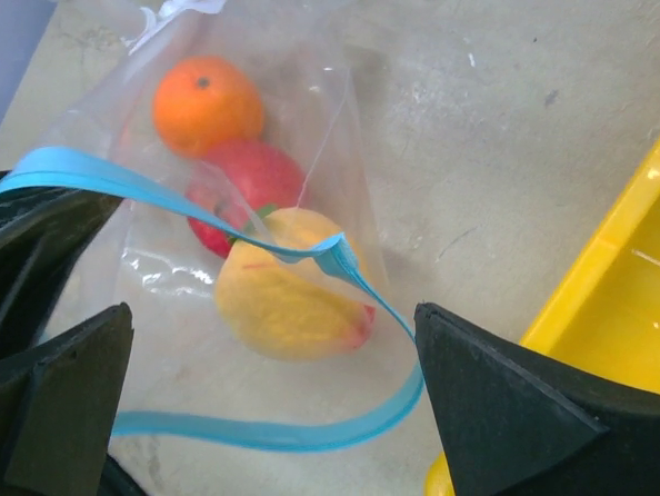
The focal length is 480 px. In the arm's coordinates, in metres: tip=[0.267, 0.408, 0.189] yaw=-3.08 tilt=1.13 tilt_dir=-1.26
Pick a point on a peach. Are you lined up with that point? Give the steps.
Peach: at (288, 296)
Going straight down, the gripper lands at: (367, 335)
Error right in the picture ≈ -0.024 m
Error up in the picture ≈ 0.016 m
Picture right, in the arm's axes = (cos(yaw), sin(yaw)) = (cos(-3.08), sin(-3.08)) = (-0.998, -0.062)
Picture up, in the arm's axes = (-sin(yaw), cos(yaw)) = (0.062, -0.998)
Move = error right × picture right + error up × picture up = -0.024 × (-0.998, -0.062) + 0.016 × (0.062, -0.998) = (0.025, -0.014) m
Goal = tip + move = (0.267, 0.408) + (0.025, -0.014) = (0.292, 0.394) m
Distance to move = √(0.025² + (-0.014)²) = 0.029 m
Lined up (within 0.02 m)? 0.029 ≥ 0.02, so no
